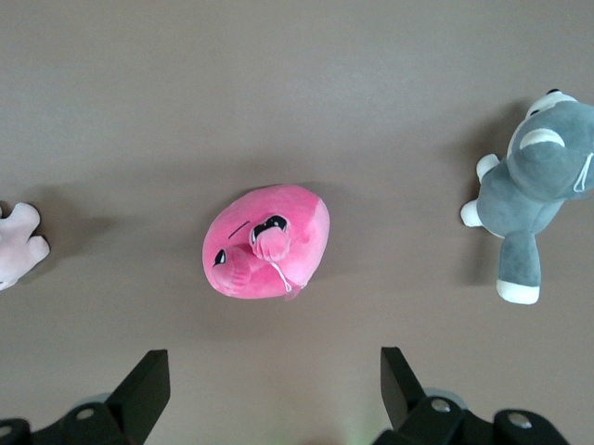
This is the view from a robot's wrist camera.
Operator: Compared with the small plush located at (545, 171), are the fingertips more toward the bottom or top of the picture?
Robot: The fingertips are closer to the bottom edge than the small plush located at (545, 171).
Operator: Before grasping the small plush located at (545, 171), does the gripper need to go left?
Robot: no
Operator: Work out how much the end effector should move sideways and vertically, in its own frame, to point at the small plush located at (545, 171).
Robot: The in-plane displacement from the gripper axis to the small plush located at (545, 171) amounts to 293 mm right and 91 mm up.
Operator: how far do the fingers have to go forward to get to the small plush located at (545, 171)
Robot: Only counting the approach direction, the small plush located at (545, 171) is forward of the fingertip plane by 251 mm.
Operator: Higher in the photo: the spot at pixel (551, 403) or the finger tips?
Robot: The finger tips are higher in the photo.
